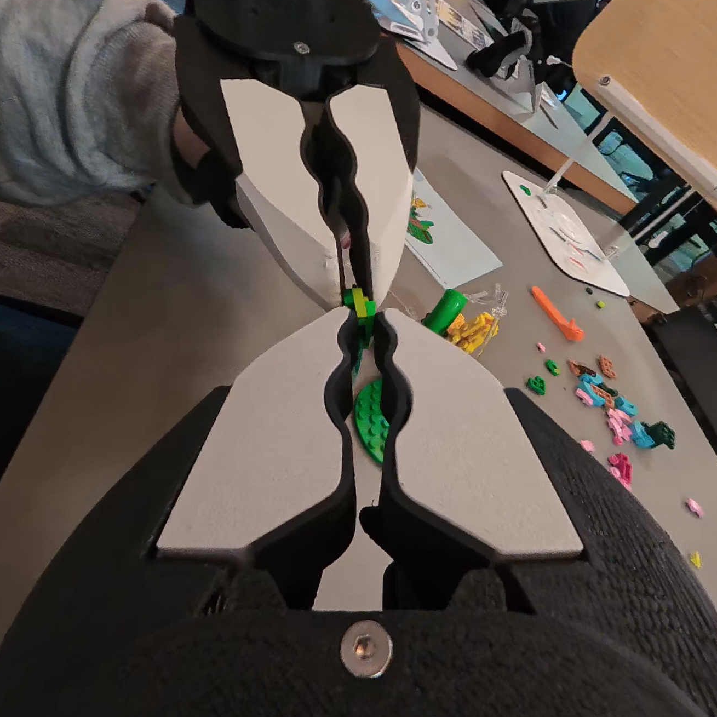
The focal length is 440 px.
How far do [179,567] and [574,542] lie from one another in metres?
0.06

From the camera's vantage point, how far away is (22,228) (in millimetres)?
1031

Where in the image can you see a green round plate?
[371,420]

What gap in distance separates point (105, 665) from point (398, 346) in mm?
77

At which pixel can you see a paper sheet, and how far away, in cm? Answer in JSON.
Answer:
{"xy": [447, 238], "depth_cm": 44.2}

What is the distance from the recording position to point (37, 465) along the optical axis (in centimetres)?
17.0

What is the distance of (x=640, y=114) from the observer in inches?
19.84

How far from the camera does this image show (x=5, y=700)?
52 millimetres

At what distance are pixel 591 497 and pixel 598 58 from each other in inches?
26.41

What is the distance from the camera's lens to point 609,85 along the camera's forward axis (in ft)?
1.69

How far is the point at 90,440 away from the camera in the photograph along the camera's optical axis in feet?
0.60

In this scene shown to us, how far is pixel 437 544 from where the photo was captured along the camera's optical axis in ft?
0.23

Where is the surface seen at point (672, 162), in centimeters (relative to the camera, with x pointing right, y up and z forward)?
(38.2, 23.8, 51.3)

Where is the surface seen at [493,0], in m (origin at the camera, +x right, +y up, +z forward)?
(0.516, 1.354, 1.593)

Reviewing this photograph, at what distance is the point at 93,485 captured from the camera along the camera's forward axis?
17.5cm
